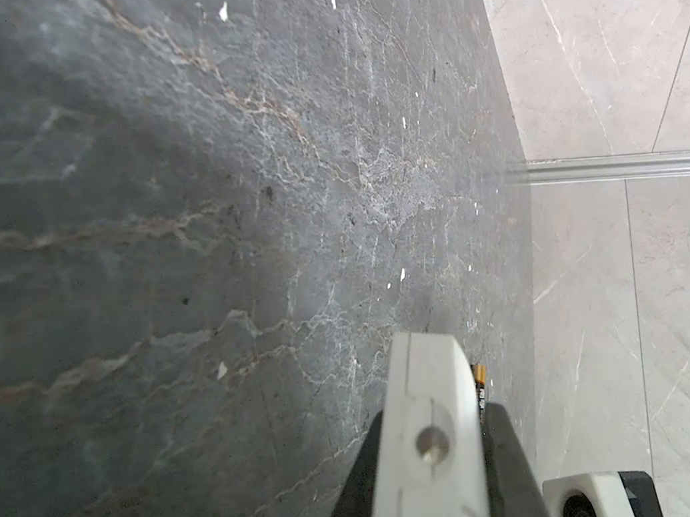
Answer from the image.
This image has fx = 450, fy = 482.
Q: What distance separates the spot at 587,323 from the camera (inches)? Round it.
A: 30
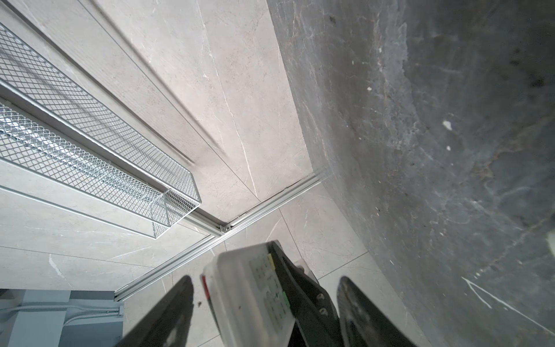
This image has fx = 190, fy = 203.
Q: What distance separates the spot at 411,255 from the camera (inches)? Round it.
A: 11
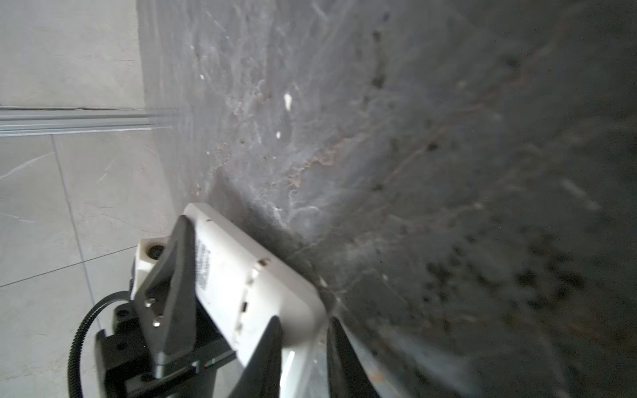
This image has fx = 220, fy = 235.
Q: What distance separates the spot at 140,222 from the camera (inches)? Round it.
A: 21
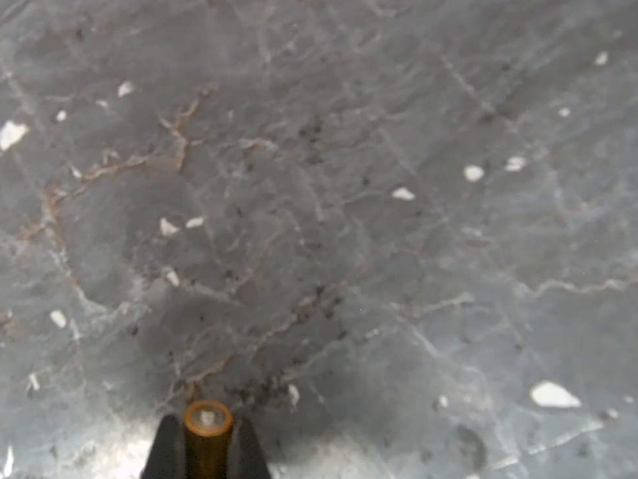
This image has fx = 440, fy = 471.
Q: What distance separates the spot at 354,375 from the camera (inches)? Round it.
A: 4
